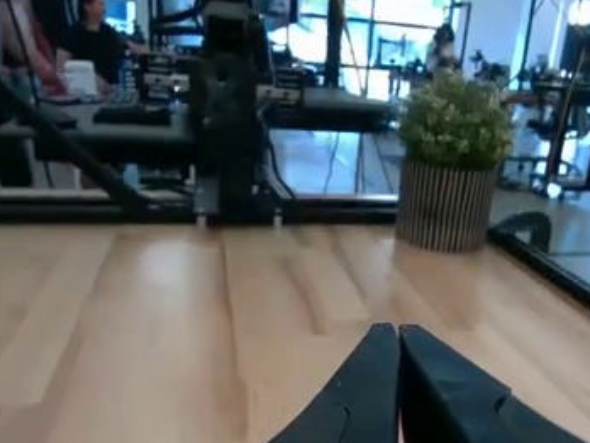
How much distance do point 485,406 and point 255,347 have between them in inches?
16.63

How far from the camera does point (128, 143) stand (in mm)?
1120

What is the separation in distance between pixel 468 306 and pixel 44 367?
0.41 m

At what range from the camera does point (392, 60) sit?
4559 millimetres

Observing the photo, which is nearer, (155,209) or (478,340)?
(478,340)

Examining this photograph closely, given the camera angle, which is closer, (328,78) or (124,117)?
(124,117)

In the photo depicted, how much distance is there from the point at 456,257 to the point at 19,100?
1.939 ft

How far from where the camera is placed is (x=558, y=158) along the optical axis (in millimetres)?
4614

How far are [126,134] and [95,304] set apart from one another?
0.65 meters

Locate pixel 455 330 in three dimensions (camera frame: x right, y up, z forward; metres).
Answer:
(0.157, -0.106, 0.518)

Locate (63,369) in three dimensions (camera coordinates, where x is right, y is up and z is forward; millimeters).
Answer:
(-176, -114, 434)

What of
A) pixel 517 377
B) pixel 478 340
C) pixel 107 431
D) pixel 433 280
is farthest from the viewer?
pixel 433 280

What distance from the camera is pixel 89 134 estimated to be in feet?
3.61

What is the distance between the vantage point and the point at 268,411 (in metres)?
0.39

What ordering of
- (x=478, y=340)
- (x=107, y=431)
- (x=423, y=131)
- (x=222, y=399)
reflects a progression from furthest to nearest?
(x=423, y=131) → (x=478, y=340) → (x=222, y=399) → (x=107, y=431)

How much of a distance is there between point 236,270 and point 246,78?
0.712ft

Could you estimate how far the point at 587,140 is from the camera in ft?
15.39

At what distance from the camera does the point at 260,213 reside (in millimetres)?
810

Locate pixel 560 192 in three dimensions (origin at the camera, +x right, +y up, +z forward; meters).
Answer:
(2.469, 0.271, 4.892)

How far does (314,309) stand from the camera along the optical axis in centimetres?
55.2

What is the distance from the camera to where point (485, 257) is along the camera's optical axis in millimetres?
729

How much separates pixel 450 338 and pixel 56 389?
1.088 feet

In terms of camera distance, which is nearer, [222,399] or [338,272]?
[222,399]
